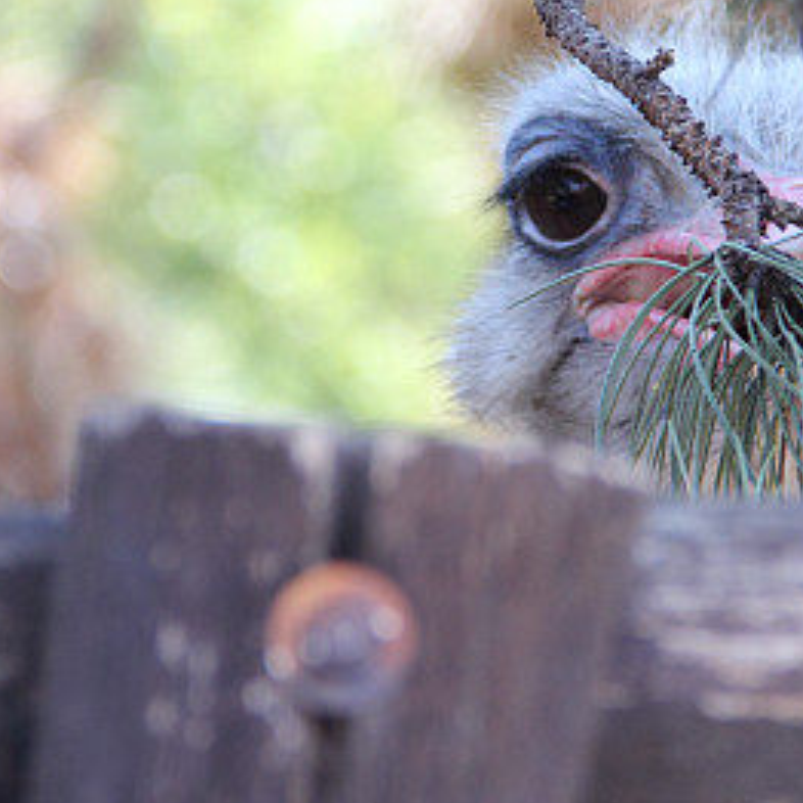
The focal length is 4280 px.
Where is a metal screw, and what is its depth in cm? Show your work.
Position in the image: (338, 639)
Edges: (286, 688), (393, 583)
Apparent size = sqrt((393 - 286)^2 + (688 - 583)^2) = 150 px
Real size: about 3.5 cm
Distance from the camera = focal length * real size / apparent size = 4280 * 3.5 / 150 = 99.9 cm
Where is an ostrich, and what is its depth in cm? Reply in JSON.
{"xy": [614, 295], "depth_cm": 172.2}
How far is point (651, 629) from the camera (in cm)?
103.8
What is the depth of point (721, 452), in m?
1.40
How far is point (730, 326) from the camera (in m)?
1.41
